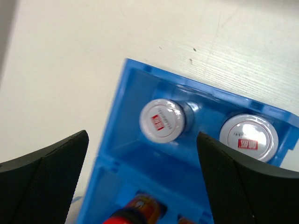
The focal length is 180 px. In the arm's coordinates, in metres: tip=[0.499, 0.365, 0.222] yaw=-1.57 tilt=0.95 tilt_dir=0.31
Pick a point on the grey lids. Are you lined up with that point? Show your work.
Grey lids: pixel (162, 120)
Where the gripper would land if it went straight down: (174, 127)
Gap right in the picture ≈ -0.016 m
Gap up in the picture ≈ 0.009 m
Picture right, in the arm's axes = (cos(yaw), sin(yaw)) = (cos(-1.57), sin(-1.57)) = (0.001, -1.000)
Picture up, in the arm's axes = (-sin(yaw), cos(yaw)) = (1.000, 0.001)
Move = gap right × picture right + gap up × picture up = -0.016 × (0.001, -1.000) + 0.009 × (1.000, 0.001) = (0.009, 0.016) m
New position = tip + move = (0.499, 0.365) + (0.009, 0.016) = (0.508, 0.381) m
Distance to move = √(0.009² + 0.016²) = 0.018 m
Lined up (within 0.02 m)? 0.018 < 0.02, so yes
